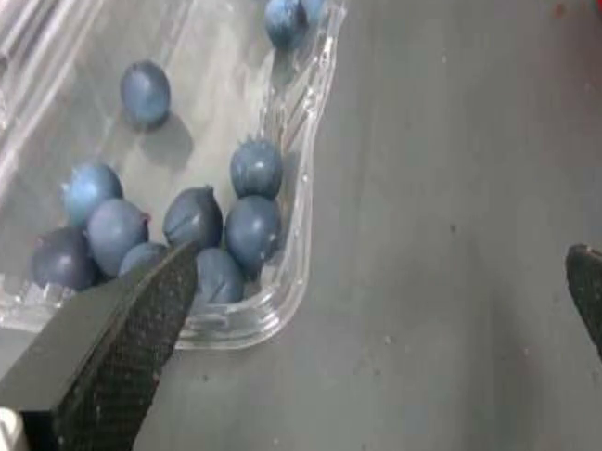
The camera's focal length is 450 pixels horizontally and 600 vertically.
Relative to the camera, is point (412,131) nearer than point (149,42)? Write 1 for yes and 0 for no.
1
In this picture, how far from the camera is point (245,16)?
That's 23.2 centimeters.
Estimate how far from the lens point (556,402) is.
It's roughly 12.6 centimeters from the lens.
How far do you reckon point (412,131) is from point (556,402)?
That's roughly 9.5 centimeters.
Give the depth of point (3,345) relative to the camera.
Depth: 14.8 centimeters.
Depth of point (564,228) from the viewer?
Its depth is about 15.6 centimeters.
